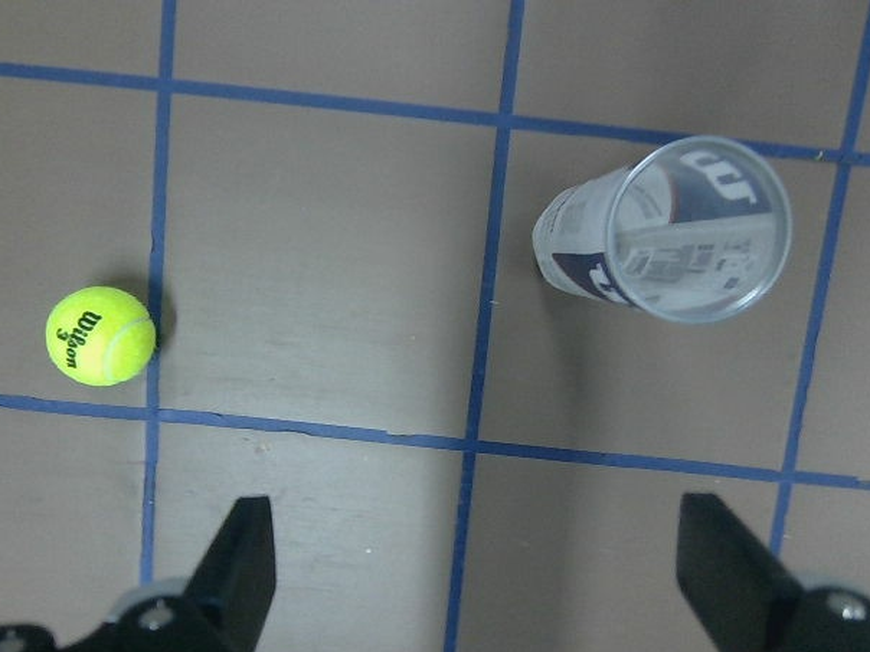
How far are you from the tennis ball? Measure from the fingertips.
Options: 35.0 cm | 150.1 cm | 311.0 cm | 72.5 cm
35.0 cm
